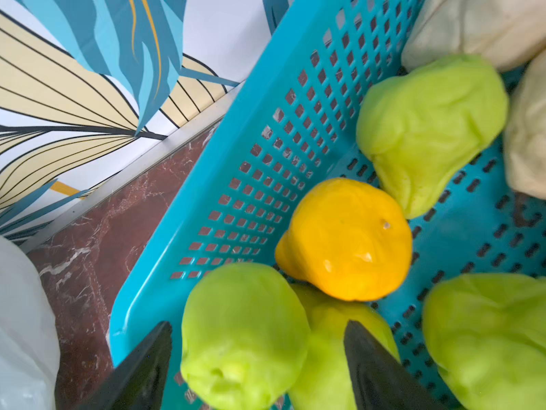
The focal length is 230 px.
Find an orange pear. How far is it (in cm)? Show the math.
Location: (345, 241)
Edge pixels: (293, 212), (408, 269)
Size in pixels = √((408 − 293)² + (269 − 212)²) = 128 px
True size ≈ 7.0 cm
Depth = focal length × true size / size in pixels = 230 × 7.0 / 128 = 12.6 cm
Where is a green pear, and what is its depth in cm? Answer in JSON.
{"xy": [243, 337], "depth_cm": 9.9}
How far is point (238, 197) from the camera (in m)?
0.142
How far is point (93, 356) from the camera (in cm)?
28.3
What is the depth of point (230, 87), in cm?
26.5
